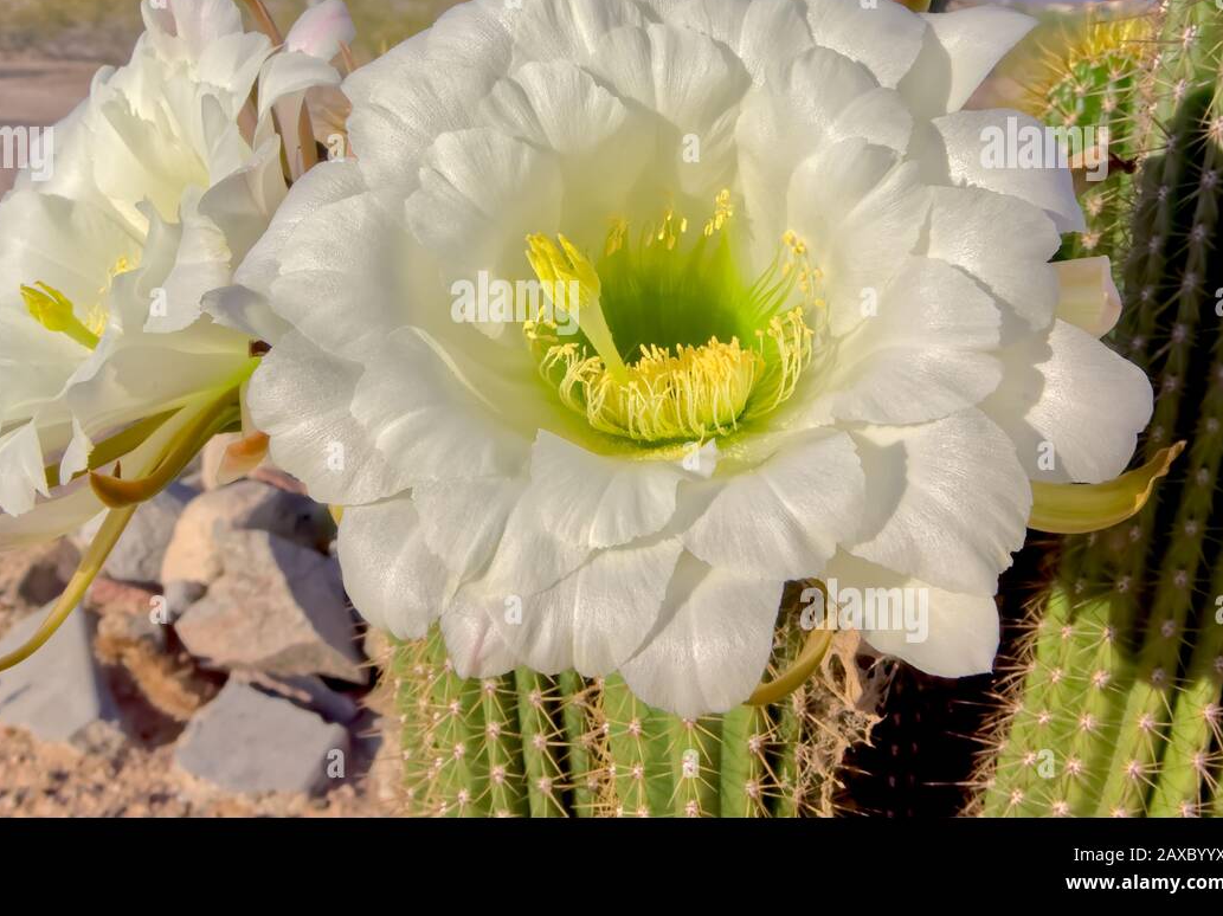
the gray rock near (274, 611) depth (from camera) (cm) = 80.4
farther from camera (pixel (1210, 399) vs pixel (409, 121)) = pixel (1210, 399)
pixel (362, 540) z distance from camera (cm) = 26.2
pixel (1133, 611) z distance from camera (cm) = 38.4
